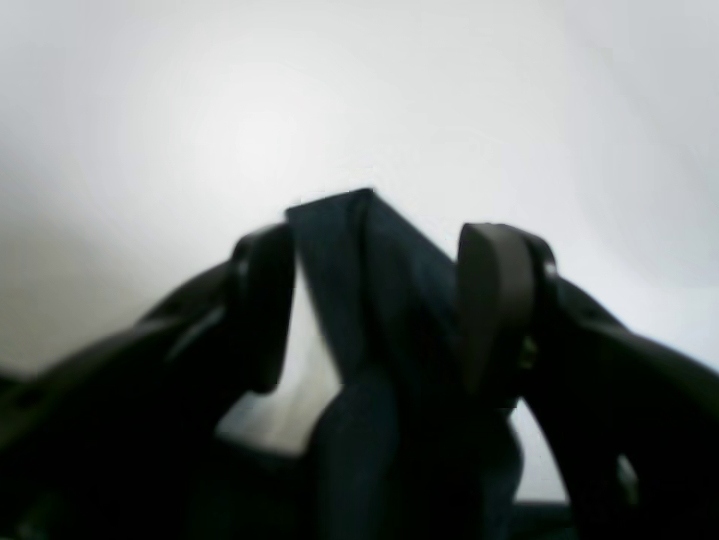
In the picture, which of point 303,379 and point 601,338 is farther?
point 303,379

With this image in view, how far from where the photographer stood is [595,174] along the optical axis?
205 millimetres

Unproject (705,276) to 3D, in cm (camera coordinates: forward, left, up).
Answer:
(22.3, -20.0, -0.4)

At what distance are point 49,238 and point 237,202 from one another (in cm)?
5.4

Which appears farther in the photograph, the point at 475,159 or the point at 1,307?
the point at 475,159

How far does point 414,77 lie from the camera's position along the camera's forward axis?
0.177 meters

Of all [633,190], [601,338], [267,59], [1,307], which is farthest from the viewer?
[633,190]

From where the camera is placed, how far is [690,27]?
26.9 centimetres

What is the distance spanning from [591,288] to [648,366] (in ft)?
0.479

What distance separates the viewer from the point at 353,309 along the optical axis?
0.446 feet

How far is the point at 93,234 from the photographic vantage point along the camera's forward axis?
0.126 m

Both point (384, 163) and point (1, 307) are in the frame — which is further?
point (384, 163)

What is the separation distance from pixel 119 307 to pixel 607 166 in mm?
229

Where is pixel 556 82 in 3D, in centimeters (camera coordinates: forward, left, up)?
(20.7, -10.3, 9.8)

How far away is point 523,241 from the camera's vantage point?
8.7 centimetres

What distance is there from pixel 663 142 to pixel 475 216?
152 millimetres

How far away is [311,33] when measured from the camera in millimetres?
163

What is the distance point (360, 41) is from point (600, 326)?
15.1 cm

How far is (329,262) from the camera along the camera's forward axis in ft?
0.448

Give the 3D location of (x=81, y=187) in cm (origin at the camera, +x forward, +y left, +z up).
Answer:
(12.7, 8.4, 2.5)

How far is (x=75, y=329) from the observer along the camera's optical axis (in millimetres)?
119

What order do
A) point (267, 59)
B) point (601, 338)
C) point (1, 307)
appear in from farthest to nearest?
point (267, 59)
point (1, 307)
point (601, 338)

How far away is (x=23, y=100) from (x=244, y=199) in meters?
0.069
